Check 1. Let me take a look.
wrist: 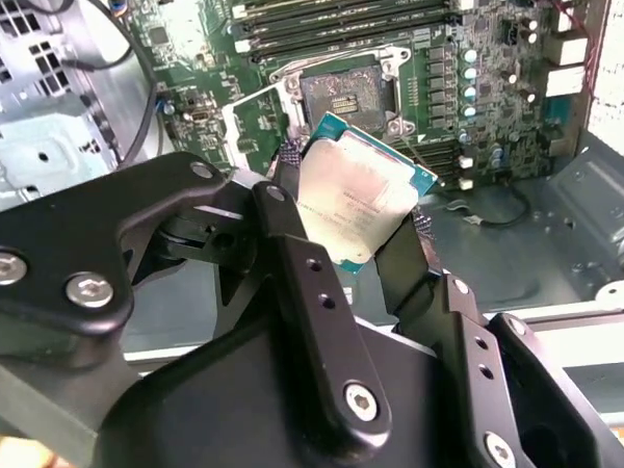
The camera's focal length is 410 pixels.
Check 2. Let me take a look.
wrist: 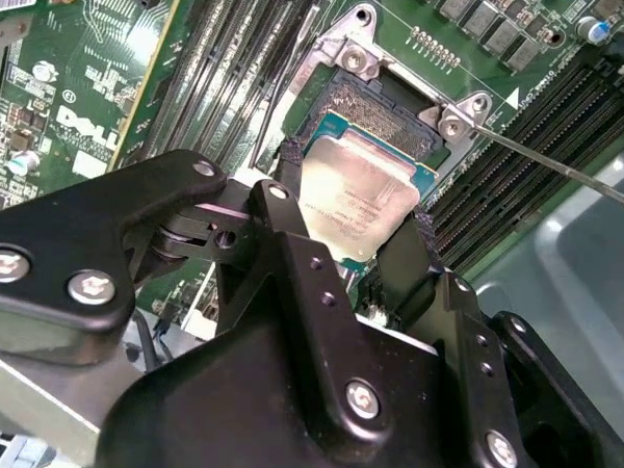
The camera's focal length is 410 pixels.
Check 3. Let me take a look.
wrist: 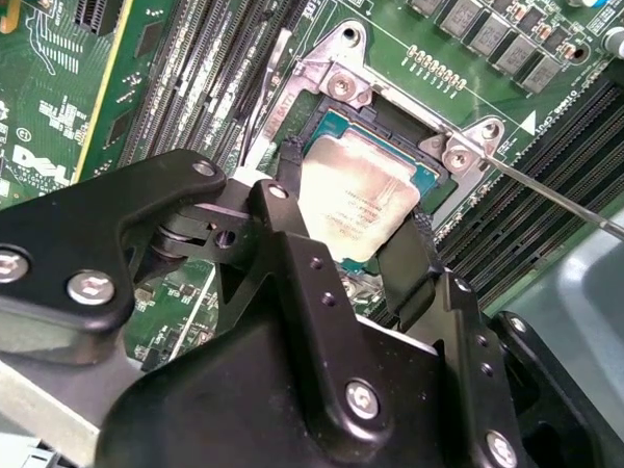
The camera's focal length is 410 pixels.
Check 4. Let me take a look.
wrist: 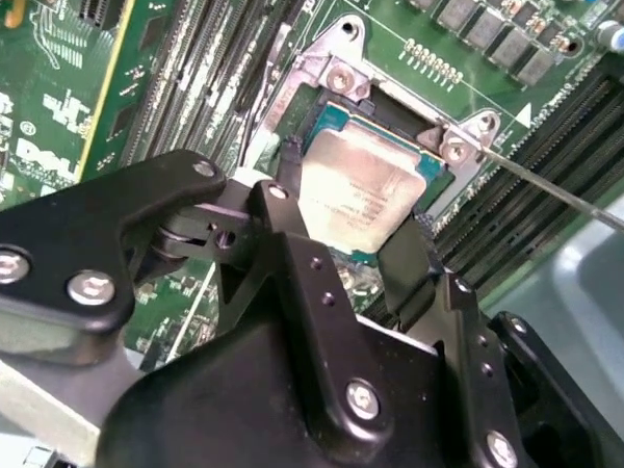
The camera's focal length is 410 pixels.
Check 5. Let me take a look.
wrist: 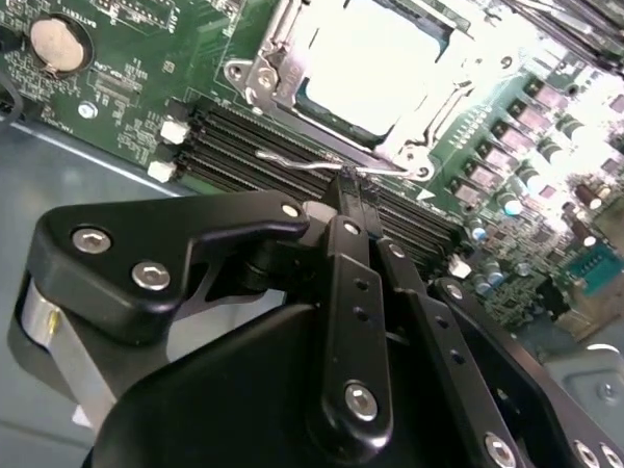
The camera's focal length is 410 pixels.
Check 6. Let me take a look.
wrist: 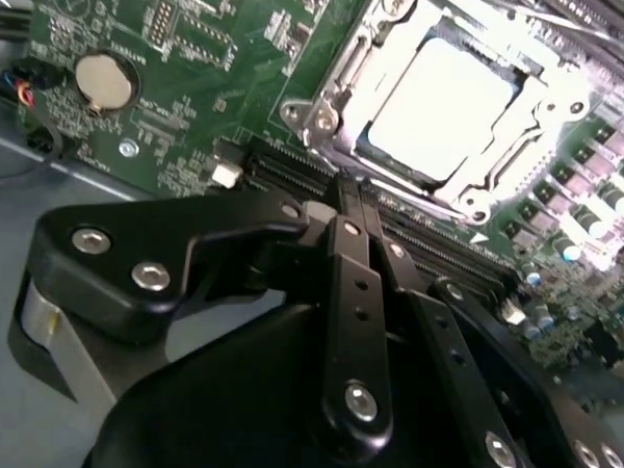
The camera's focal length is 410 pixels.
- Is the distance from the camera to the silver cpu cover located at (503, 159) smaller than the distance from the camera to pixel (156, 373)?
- no
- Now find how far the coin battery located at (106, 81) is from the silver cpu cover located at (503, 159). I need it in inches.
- about 6.1 inches
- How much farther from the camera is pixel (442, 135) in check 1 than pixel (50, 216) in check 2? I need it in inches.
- 10.1 inches
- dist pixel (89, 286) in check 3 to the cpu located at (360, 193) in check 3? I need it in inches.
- about 3.7 inches
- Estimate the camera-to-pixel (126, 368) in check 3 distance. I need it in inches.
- about 2.5 inches
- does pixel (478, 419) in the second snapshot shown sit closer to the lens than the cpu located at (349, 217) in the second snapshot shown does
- yes
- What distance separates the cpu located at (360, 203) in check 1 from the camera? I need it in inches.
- about 5.7 inches
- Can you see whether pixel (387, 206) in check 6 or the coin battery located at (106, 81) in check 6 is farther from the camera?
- pixel (387, 206) in check 6
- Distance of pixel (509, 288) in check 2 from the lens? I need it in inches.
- about 7.5 inches
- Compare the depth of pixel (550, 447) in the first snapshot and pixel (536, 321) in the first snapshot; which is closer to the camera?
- pixel (550, 447) in the first snapshot
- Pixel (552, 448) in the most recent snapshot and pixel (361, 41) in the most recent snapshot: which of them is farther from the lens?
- pixel (361, 41) in the most recent snapshot
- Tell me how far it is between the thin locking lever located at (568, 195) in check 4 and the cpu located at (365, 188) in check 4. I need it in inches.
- about 2.4 inches
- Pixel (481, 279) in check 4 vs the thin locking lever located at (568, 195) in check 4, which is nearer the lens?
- the thin locking lever located at (568, 195) in check 4
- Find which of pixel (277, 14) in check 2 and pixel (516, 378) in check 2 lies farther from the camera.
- pixel (277, 14) in check 2
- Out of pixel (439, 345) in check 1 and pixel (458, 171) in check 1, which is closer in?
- pixel (439, 345) in check 1
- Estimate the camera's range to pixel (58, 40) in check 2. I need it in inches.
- about 6.0 inches
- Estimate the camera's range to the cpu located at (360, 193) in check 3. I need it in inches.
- about 5.5 inches
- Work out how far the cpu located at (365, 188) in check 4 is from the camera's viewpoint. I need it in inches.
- about 5.7 inches
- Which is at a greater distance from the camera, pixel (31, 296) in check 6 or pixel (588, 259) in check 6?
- pixel (588, 259) in check 6
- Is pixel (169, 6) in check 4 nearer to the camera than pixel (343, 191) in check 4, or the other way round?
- pixel (169, 6) in check 4
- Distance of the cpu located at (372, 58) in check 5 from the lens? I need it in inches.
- about 6.1 inches
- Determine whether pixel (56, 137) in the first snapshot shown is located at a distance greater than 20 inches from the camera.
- no
